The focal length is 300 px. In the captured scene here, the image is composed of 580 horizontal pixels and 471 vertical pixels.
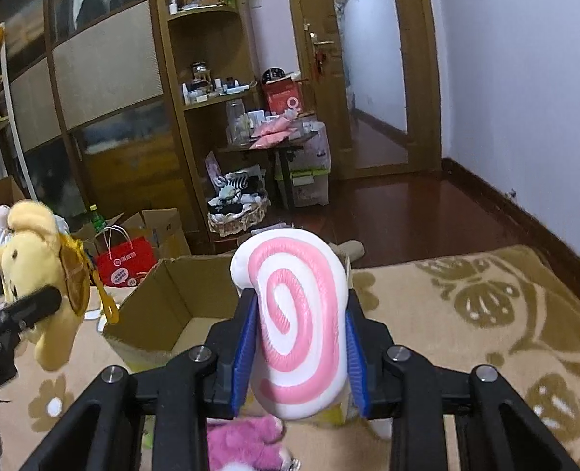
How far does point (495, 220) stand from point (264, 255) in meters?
1.629

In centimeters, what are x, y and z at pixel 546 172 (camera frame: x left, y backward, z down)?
(-109.6, -89.9, -25.3)

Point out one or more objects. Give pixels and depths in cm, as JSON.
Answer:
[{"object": "pink-and-white spiral-patterned soft roll", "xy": [296, 326], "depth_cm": 10.2}]

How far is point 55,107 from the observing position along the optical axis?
1115 mm

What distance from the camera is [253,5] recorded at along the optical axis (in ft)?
4.574

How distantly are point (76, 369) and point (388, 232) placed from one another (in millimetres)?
1355

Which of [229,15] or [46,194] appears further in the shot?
[46,194]

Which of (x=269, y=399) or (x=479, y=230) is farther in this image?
(x=479, y=230)

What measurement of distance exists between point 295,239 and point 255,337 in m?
0.042

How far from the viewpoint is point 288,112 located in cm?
155.1

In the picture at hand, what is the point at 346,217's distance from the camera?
61.83 inches

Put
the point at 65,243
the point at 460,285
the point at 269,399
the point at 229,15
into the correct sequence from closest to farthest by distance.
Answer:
the point at 269,399, the point at 65,243, the point at 460,285, the point at 229,15

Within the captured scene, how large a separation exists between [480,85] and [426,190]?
29.70 inches

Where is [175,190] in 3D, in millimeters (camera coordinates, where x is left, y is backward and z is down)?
(584, -1426, -223)

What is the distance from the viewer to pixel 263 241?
0.399 ft

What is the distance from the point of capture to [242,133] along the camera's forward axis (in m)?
1.256

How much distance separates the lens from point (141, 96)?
1137mm

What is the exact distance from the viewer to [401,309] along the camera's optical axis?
360mm
